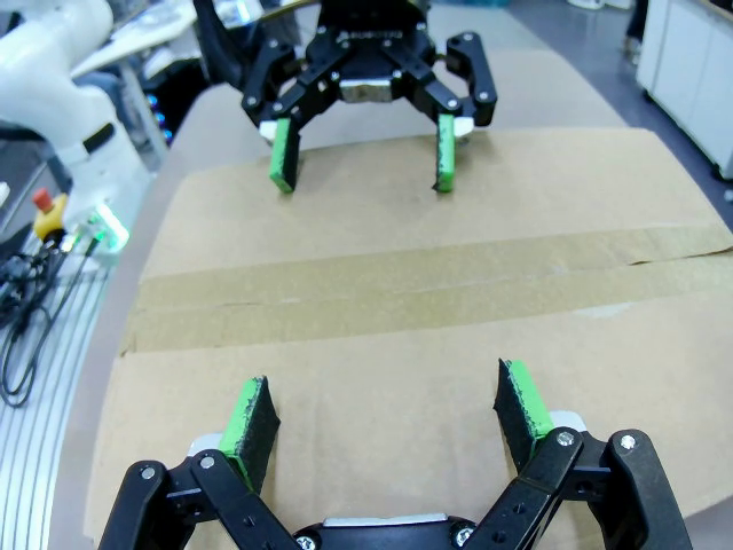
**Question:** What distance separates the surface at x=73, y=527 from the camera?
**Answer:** Roughly 21.3 centimeters.

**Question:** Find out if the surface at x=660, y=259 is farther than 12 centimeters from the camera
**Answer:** Yes.

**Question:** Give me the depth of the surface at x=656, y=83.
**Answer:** Looks like 183.1 centimeters.

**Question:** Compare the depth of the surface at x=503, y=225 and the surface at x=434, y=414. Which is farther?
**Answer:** That would be the surface at x=503, y=225.

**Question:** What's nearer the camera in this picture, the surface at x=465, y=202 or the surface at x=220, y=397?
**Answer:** The surface at x=220, y=397, it seems.

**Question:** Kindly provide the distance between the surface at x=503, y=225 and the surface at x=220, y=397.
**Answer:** 14.8 centimeters

